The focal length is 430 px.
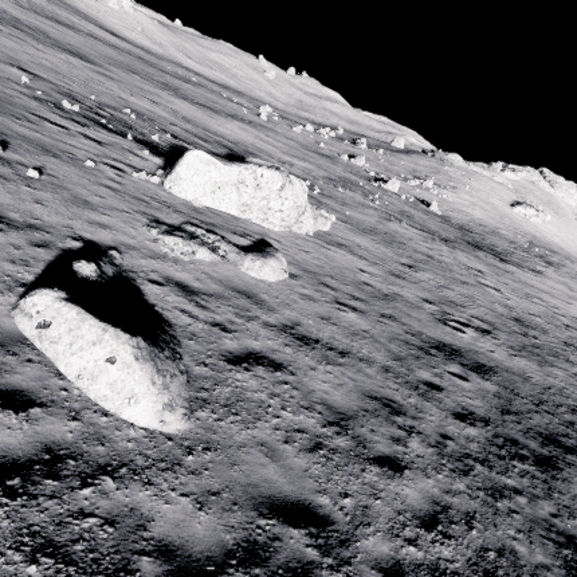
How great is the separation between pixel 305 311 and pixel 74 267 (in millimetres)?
5757

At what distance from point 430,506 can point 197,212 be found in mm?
10824

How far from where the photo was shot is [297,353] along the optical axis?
9.54 meters

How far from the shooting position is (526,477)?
941 centimetres

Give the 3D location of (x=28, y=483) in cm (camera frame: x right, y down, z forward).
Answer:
(-270, 201, 478)

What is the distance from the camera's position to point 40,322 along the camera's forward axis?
6550 millimetres

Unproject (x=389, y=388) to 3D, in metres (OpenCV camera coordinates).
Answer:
(2.36, 2.27, 10.08)

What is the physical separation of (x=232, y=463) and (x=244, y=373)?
2.07 m

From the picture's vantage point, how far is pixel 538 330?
21781 millimetres

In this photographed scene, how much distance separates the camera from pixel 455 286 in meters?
22.8

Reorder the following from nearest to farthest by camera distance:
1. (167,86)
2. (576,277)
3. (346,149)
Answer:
(167,86) → (576,277) → (346,149)

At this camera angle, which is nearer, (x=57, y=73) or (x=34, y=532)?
(x=34, y=532)

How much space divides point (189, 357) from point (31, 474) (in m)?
3.15

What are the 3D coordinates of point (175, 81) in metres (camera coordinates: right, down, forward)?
(-12.65, -23.36, 46.78)

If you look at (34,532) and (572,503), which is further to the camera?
(572,503)

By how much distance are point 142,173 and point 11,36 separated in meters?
19.9

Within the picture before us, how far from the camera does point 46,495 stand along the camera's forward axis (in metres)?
4.76

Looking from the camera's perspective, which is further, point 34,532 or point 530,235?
point 530,235

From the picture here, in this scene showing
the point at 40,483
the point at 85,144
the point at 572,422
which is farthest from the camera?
the point at 85,144

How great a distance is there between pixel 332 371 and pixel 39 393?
5.65 m

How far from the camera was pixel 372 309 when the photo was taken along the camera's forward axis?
1427 cm

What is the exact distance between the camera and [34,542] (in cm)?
435

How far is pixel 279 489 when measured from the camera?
20.2 feet
